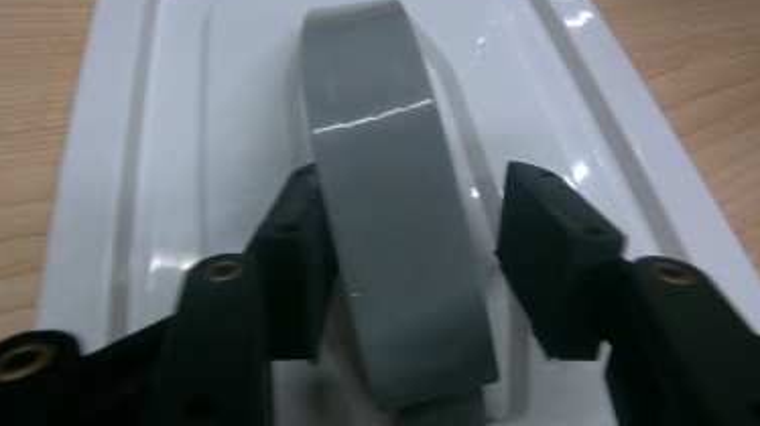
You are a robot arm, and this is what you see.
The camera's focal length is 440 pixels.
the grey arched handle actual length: 8.1cm
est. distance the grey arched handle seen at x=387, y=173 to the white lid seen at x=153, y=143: 8.3cm
